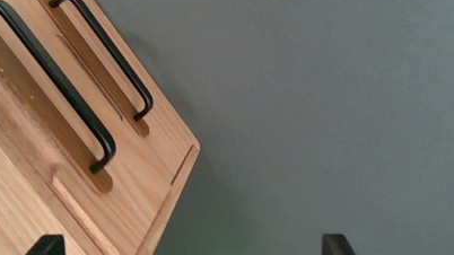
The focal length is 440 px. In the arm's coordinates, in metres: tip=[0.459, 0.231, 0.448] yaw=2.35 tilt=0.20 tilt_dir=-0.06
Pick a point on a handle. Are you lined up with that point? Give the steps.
Handle: pixel (1, 7)
Where the gripper would land: (261, 43)
Gap right in the picture ≈ -0.189 m
Gap up in the picture ≈ 0.073 m
Picture right, in the arm's axes = (cos(yaw), sin(yaw)) = (cos(2.35), sin(2.35)) = (-0.703, 0.711)
Picture up, in the arm's axes = (-sin(yaw), cos(yaw)) = (-0.711, -0.703)
Move = gap right × picture right + gap up × picture up = -0.189 × (-0.703, 0.711) + 0.073 × (-0.711, -0.703) = (0.081, -0.186) m
New position = tip + move = (0.459, 0.231) + (0.081, -0.186) = (0.540, 0.045) m
Distance to move = √(0.081² + (-0.186)²) = 0.203 m
Lined up (within 0.02 m)? 0.203 ≥ 0.02, so no
